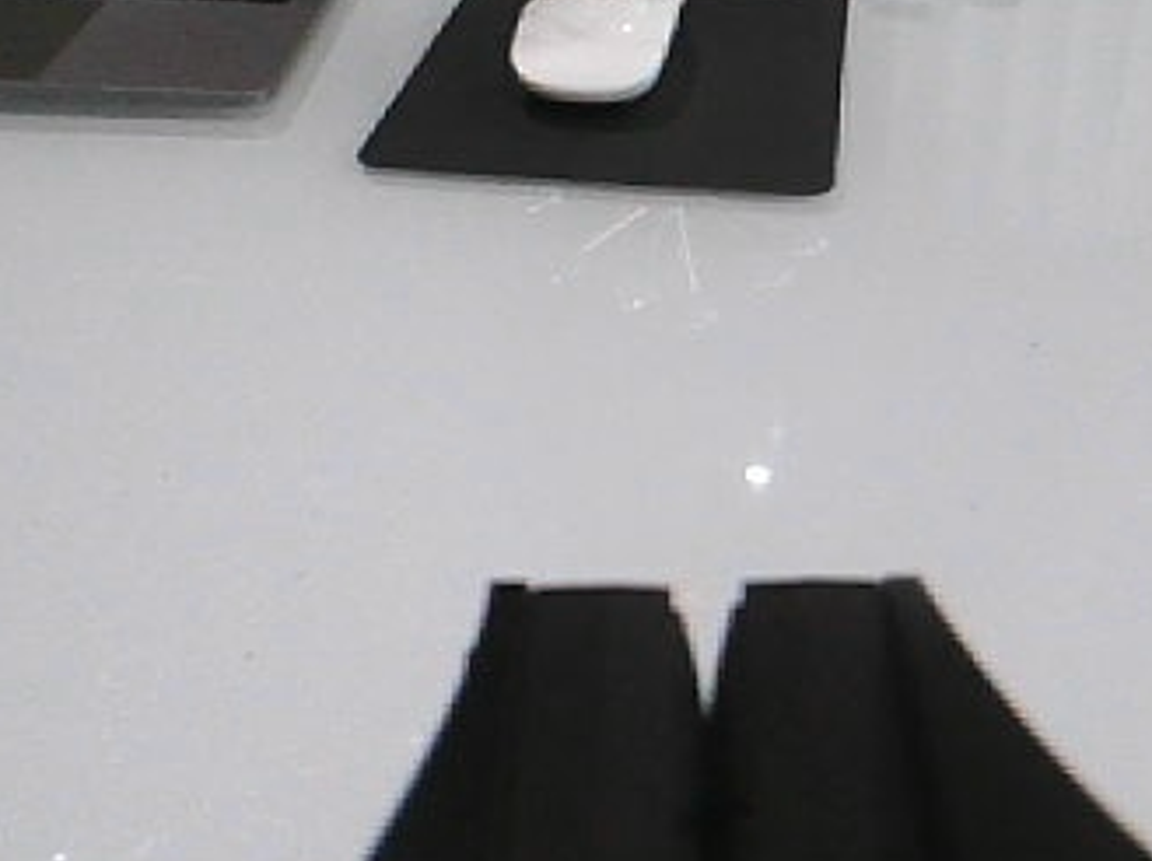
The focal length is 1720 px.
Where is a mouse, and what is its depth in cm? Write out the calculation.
Pixel: (593, 40)
Edges: (519, 24), (663, 55)
Apparent size = √((663 - 519)² + (55 - 24)²) = 147 px
True size ≈ 5.7 cm
Distance from the camera = focal length · true size / apparent size = 1720 · 5.7 / 147 = 66.7 cm
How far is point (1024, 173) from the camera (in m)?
0.597
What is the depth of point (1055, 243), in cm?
55.2
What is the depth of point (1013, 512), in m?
0.423
